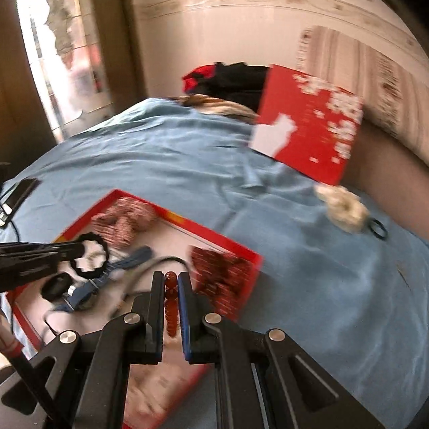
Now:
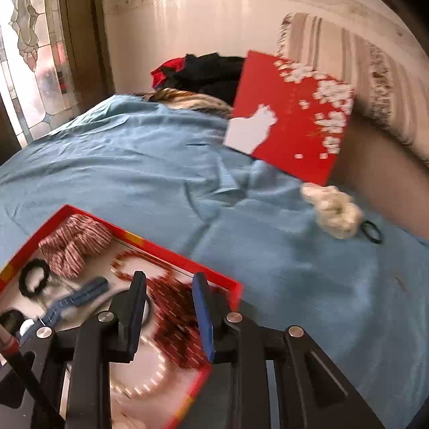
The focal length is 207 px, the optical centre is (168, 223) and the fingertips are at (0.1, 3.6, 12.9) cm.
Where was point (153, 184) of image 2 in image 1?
[188, 177]
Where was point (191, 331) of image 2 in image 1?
[222, 286]
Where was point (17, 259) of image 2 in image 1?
[69, 232]
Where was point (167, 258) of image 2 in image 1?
[203, 235]
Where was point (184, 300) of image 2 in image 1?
[217, 264]
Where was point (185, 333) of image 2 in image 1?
[216, 289]
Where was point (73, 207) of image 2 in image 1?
[122, 191]
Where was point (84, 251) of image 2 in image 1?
[133, 225]
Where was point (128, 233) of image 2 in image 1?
[171, 213]
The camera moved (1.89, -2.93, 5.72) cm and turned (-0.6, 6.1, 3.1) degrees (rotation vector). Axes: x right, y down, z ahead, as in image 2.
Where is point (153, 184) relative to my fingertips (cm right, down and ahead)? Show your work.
In image 1: (188, 177)
Lens distortion: too large to triangulate
Depth by eye ≈ 33.3 cm
Right of the camera ≈ -2.5 cm
Down from the camera ≈ -6.4 cm
Offset = (right, down, depth) − fingertips = (-2.5, -6.4, 33.3) − (0.1, 3.6, 12.9) = (-2.6, -10.0, 20.4) cm
Between the fingers? no
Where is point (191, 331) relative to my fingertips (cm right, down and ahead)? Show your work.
In image 1: (222, 286)
Lens distortion: too large to triangulate
Depth by eye ≈ 16.0 cm
Right of the camera ≈ 2.0 cm
Down from the camera ≈ 9.3 cm
Offset = (right, down, depth) − fingertips = (2.0, 9.3, 16.0) − (0.1, 3.6, 12.9) = (1.9, 5.7, 3.1) cm
Between the fingers? no
